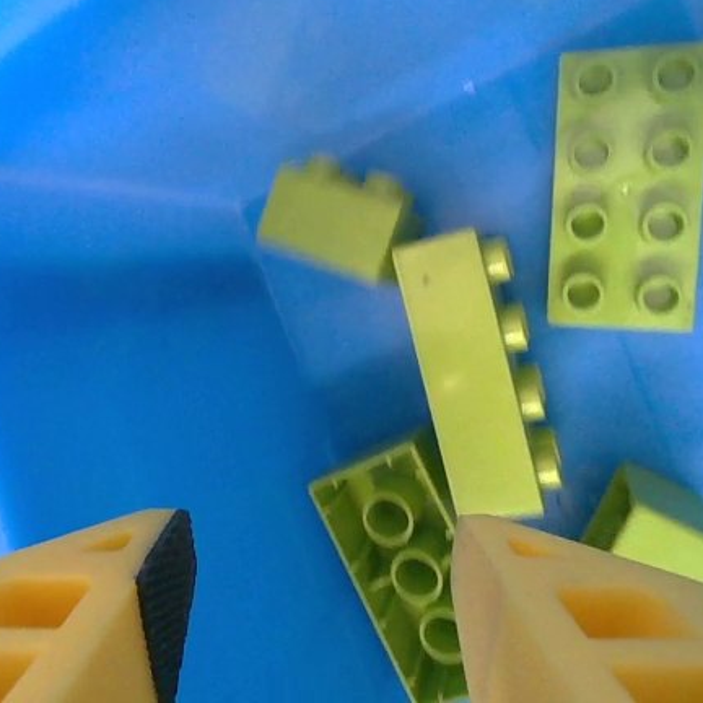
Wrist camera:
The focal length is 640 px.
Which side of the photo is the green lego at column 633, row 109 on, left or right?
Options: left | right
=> right
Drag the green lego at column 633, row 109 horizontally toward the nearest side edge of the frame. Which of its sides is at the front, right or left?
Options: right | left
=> right
